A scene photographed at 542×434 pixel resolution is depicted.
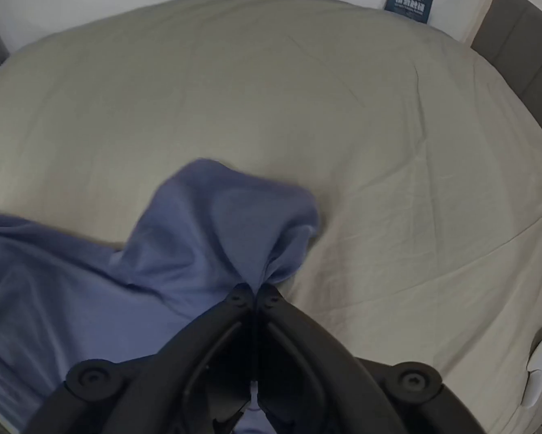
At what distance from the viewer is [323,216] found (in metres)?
0.221

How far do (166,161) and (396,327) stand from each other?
294mm

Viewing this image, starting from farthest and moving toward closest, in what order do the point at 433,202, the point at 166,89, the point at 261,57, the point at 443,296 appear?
1. the point at 261,57
2. the point at 166,89
3. the point at 433,202
4. the point at 443,296

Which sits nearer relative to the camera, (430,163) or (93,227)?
(93,227)

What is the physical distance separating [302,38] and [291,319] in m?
0.448

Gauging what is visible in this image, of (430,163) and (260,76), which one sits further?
(260,76)

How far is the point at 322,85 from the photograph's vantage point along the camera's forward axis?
0.938 feet

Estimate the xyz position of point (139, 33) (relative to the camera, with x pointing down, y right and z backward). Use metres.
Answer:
(-0.407, -0.298, -0.350)

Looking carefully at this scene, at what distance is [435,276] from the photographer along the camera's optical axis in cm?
20.2

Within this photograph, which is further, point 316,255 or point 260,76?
point 260,76

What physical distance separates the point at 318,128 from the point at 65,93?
47.0 cm

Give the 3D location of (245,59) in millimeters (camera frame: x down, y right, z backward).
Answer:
(-246, -38, -303)

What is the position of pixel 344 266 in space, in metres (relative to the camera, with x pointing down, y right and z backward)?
(0.046, 0.068, -0.206)

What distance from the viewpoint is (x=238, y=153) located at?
24.1cm

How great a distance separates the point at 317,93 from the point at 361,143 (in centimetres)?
9.6

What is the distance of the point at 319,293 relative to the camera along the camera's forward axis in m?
0.198

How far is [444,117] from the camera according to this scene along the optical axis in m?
0.277

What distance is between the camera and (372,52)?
333 mm

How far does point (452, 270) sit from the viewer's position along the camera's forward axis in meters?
0.203

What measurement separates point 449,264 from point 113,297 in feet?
1.114

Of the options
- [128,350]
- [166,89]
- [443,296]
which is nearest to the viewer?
[128,350]

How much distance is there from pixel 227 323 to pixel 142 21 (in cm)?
68.4

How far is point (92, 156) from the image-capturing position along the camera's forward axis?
234mm
